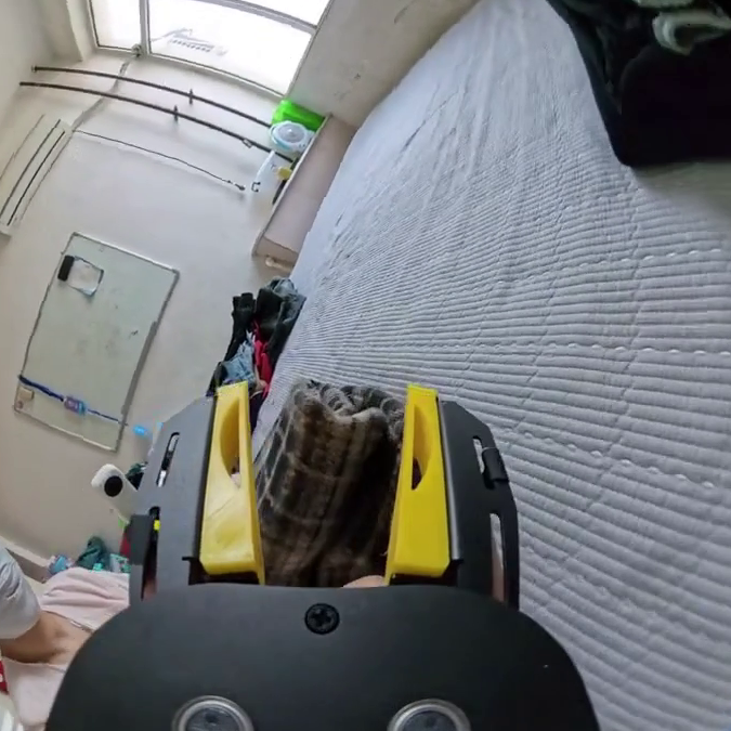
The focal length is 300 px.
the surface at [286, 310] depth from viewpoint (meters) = 0.96
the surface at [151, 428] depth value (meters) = 1.43
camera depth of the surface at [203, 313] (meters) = 1.60
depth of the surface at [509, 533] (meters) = 0.07
